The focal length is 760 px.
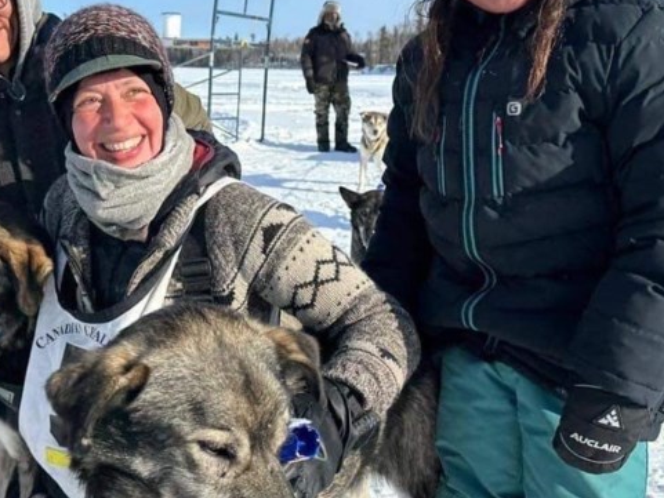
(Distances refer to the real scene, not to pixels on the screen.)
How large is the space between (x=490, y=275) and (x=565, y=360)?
295 mm

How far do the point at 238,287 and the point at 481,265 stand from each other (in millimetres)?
697

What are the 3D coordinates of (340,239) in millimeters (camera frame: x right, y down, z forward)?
(76, -101, 8013)

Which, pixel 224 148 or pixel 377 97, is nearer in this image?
pixel 224 148

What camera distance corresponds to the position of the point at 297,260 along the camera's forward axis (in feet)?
7.53

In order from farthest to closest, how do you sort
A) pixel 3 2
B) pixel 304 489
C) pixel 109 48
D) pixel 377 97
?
1. pixel 377 97
2. pixel 3 2
3. pixel 109 48
4. pixel 304 489

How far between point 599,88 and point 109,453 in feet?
5.08

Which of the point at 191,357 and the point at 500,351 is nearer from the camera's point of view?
the point at 191,357

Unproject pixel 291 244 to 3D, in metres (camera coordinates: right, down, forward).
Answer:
(-0.12, -0.01, 2.30)

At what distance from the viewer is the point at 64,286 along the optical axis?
2516 mm

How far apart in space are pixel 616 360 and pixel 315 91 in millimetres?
13176

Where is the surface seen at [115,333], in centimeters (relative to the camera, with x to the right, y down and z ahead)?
(-63, 25, 217)

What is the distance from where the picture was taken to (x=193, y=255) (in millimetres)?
2289

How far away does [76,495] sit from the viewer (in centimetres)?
217

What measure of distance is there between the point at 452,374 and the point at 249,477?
0.81 meters

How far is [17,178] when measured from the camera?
3113mm

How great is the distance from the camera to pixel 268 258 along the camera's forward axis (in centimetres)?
230

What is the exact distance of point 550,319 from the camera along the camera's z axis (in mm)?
2142

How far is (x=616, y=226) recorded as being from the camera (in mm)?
2088

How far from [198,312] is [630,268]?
1.07m

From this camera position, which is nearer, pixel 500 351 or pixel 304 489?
pixel 304 489

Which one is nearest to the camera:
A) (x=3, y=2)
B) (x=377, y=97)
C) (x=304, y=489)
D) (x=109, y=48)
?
(x=304, y=489)

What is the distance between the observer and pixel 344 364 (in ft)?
7.04
